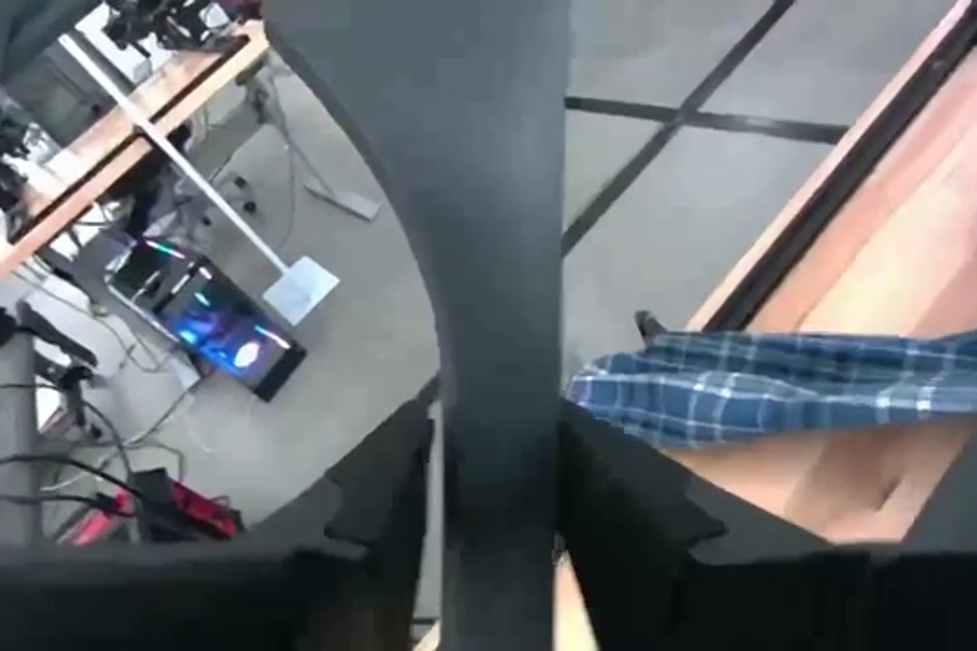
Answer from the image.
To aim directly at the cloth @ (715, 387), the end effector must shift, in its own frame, down.
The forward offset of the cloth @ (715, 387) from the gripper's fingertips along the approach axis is 29 cm.
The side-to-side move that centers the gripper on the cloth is 19 cm to the right.
